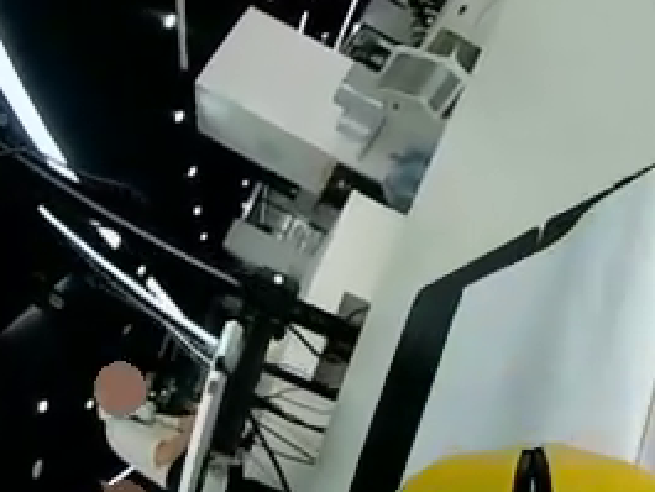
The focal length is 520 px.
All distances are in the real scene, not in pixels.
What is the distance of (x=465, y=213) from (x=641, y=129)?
7.79 inches

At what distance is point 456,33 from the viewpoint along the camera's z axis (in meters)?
2.729

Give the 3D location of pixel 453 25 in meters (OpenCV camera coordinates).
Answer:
(0.642, -1.230, 2.671)

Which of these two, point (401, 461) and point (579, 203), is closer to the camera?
point (579, 203)

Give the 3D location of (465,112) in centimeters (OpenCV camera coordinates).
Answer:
(15.5, -15.4, 57.1)

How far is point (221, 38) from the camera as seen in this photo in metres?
4.652

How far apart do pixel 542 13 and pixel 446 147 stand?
0.191 meters

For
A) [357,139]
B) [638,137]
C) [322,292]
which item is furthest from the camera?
[357,139]

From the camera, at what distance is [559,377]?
0.141m

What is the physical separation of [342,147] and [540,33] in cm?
397.7

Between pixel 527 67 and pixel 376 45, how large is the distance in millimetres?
4968

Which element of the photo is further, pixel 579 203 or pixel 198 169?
pixel 198 169

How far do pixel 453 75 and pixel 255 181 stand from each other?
280.9 centimetres

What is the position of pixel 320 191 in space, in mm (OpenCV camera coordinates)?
(-77, -499, 4884)

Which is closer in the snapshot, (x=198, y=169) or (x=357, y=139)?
(x=357, y=139)

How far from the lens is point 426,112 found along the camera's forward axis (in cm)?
337.1

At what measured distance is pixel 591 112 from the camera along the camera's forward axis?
0.224 m

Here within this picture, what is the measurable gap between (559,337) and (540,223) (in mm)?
89

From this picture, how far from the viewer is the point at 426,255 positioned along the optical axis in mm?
424

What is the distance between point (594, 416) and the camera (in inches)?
4.45

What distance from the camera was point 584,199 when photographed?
0.192m

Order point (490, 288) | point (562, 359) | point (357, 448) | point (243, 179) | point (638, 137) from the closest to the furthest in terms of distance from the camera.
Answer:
point (562, 359), point (638, 137), point (490, 288), point (357, 448), point (243, 179)

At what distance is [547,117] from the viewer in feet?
0.934
